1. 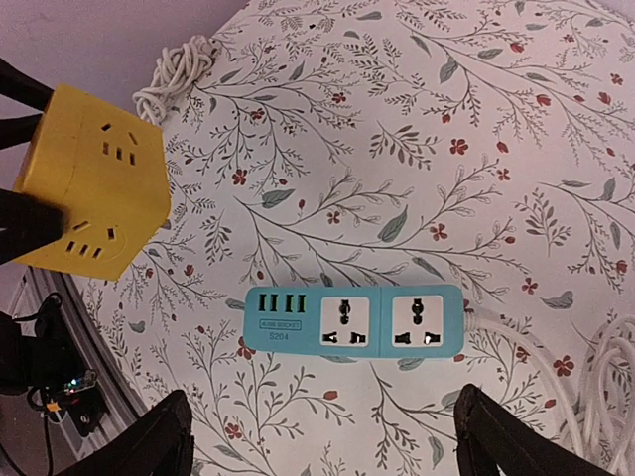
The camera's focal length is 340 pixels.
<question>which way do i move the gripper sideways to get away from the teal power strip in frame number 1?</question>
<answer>left</answer>
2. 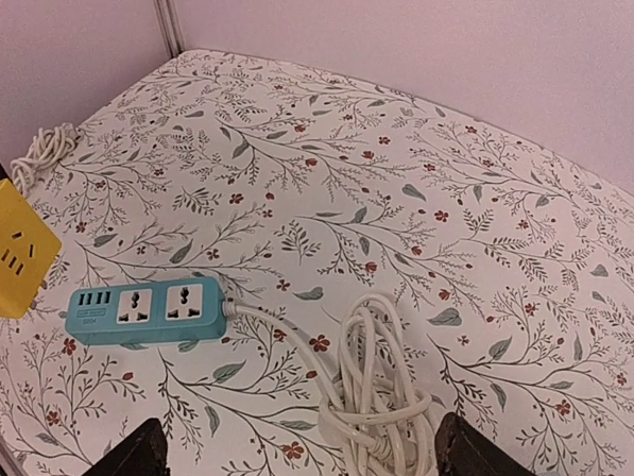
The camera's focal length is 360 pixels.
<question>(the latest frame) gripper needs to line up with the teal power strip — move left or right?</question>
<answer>left</answer>
